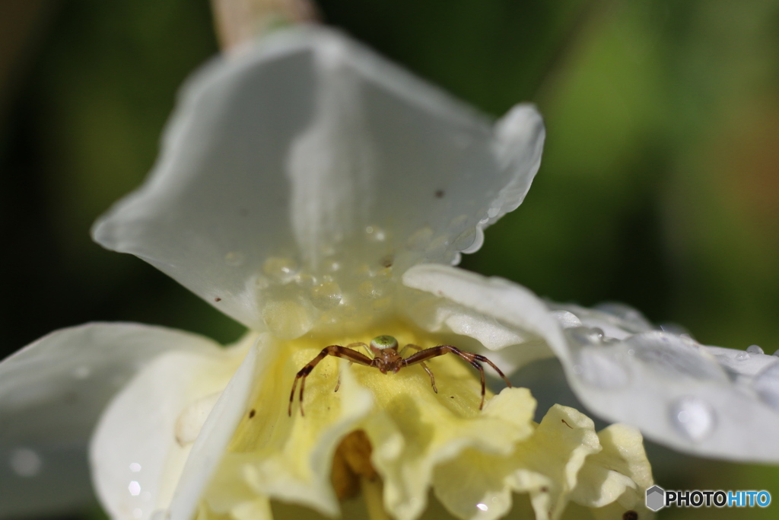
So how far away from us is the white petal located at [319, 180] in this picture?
Maybe 2.7in.
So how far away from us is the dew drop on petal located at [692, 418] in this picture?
Maybe 2.6in.
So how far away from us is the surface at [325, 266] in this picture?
Maybe 2.9in.
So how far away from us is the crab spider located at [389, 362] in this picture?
Maybe 3.1in.
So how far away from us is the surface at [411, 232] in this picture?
Maybe 2.9in.
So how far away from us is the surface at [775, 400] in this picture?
Maybe 2.7in.
